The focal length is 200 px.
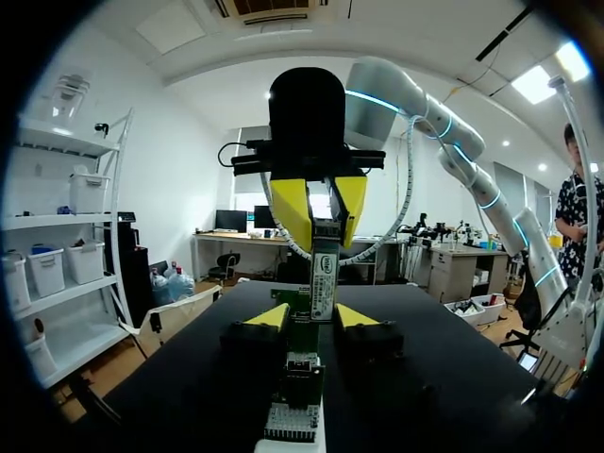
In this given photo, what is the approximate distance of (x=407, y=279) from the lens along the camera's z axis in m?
2.37

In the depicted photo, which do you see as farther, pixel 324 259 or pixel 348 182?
pixel 348 182

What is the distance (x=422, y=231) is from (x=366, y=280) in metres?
1.19

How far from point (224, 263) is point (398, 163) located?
3010 mm

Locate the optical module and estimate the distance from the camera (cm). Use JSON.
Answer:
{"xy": [323, 274], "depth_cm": 11.8}

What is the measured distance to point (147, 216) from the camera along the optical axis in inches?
62.92

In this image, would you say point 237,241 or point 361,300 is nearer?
point 361,300

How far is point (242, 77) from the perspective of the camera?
165.4 centimetres

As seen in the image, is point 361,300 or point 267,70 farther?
point 267,70

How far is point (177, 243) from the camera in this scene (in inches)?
84.94

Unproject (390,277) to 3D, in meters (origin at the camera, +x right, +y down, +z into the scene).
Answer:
(1.217, 0.726, 2.841)

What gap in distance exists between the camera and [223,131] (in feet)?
9.93

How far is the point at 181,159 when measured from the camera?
2.10m

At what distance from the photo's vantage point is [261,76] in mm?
1683

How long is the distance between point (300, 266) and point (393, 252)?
144.8 cm

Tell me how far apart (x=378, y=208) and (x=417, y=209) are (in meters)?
0.66

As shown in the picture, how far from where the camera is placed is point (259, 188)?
124.57 inches

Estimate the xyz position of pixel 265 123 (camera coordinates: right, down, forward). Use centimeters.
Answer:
(-77.8, -183.4, 296.5)
